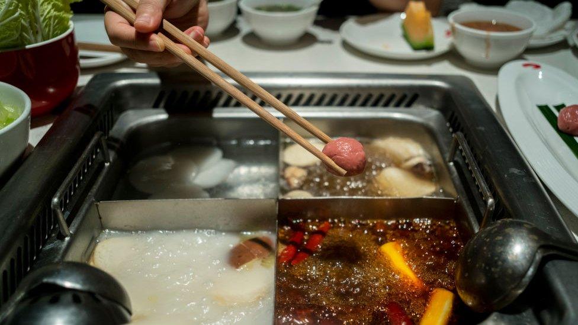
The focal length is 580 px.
(1) Work out how far the yellow vegetable piece at pixel (x=399, y=261) is from the camera's viewpoint. I need it in cm. Digits only.
Solution: 54.2
(2) Work out how far the pink meatball at pixel (x=346, y=155) is from the camera's viewpoint. I need it in cm. Digits only.
Solution: 52.0
(3) Work out how far the white ceramic bowl at pixel (x=490, y=40) is from the camera's viewpoint. I need it in cm. Digits only.
Solution: 73.8
(4) Work out how far the white plate at pixel (x=392, y=38) is from the camera's viewpoint. I need it in cm. Digits only.
Solution: 85.8
(5) The yellow vegetable piece at pixel (x=399, y=261) from the pink meatball at pixel (x=346, y=155), distance, in cm? Digits only.
Solution: 11.4
